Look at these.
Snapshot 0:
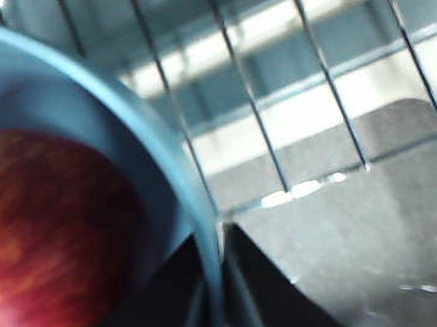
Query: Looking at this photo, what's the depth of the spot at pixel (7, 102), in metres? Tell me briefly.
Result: Approximately 0.150 m.
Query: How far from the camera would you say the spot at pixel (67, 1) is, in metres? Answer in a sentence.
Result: Its depth is about 0.245 m.
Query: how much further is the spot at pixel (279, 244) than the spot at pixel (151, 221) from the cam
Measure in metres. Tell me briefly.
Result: Approximately 0.094 m.
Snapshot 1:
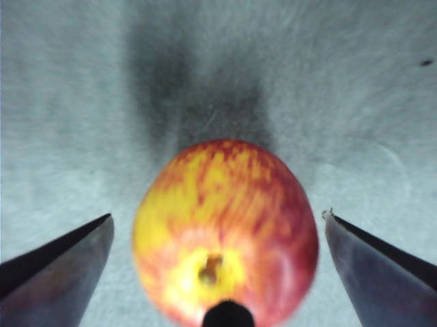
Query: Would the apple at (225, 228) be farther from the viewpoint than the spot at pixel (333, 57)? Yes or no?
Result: No
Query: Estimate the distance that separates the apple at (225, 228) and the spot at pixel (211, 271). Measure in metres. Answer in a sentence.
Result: I get 0.014 m.
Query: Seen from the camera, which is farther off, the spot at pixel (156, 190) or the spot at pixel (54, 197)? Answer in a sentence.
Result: The spot at pixel (54, 197) sits farther back.
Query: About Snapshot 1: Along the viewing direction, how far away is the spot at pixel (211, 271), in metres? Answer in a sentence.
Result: It's 0.093 m away.
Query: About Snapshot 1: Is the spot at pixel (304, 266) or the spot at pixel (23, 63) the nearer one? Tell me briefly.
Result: The spot at pixel (304, 266).
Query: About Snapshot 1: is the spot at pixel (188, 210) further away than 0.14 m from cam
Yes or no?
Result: No
